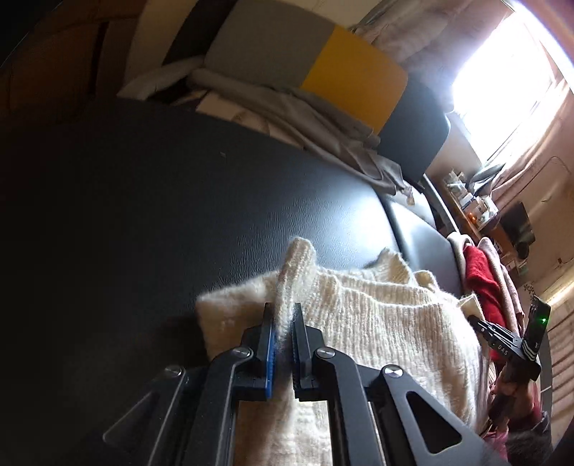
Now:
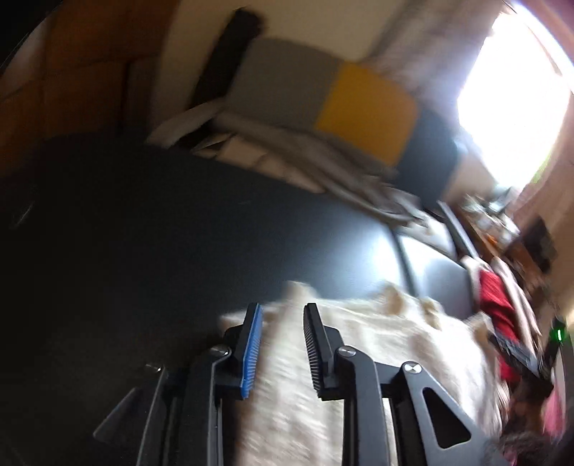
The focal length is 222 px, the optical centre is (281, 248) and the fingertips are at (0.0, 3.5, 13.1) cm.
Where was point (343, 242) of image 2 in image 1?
[333, 205]
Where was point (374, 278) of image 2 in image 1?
[368, 244]
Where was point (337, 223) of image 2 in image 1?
[325, 185]
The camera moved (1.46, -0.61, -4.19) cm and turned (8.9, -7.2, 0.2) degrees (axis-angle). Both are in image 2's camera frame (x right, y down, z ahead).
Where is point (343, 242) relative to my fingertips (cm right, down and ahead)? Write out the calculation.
Match in image 1: (333, 205)
Lens distortion: small
With the camera's turn undone = (333, 205) rotated by (-8.9, 7.2, -0.2) degrees = (362, 239)
Disparity in x = 362 − 343 = 19 px
Pixels from centre = 362 − 281 = 81 px
Depth = (focal length × move right − pixels from centre × move ahead) ÷ disparity = (222 × 1.46 − 81 × (-4.19)) ÷ 19 = (324.12 − (-339.39)) ÷ 19 = 663.51 ÷ 19 = 34.9 cm
Right of the camera ≈ 9.9 cm
Down from the camera ≈ -1.1 cm
Offset = (right, down, depth) − fingertips = (9.9, -1.1, 34.9) − (0.0, 3.5, 13.1) = (9.9, -4.6, 21.8) cm
Would closing now pinch that exact spot? no
